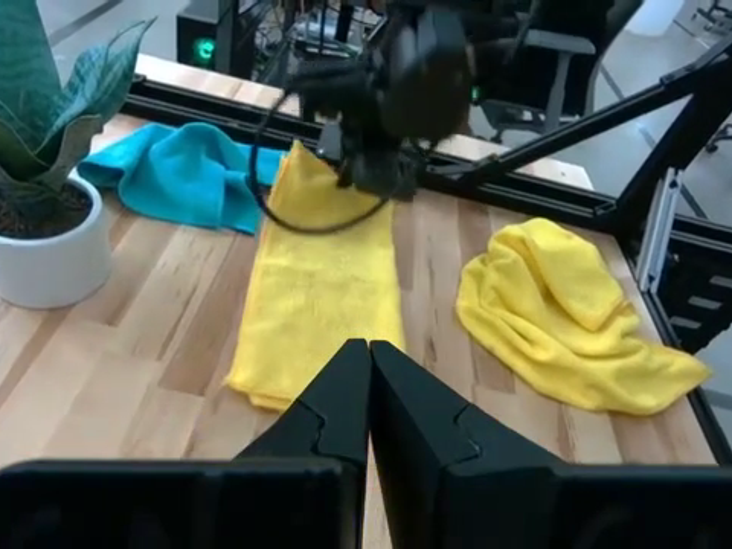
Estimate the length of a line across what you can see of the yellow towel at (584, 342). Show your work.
True size ≈ 22.1 cm
Edges: (488, 246), (654, 412)
Size in pixels = √((654 - 488)² + (412 - 246)²) = 235 px
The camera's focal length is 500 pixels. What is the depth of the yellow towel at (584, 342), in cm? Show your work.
Depth = focal length · true size / size in pixels = 500 · 22.1 / 235 = 47.0 cm
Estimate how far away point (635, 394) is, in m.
0.459
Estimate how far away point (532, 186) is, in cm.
68.4
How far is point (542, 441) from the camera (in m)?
0.421
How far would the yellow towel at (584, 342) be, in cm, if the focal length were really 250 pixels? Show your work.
Depth = focal length · true size / size in pixels = 250 · 22.1 / 235 = 23.5 cm
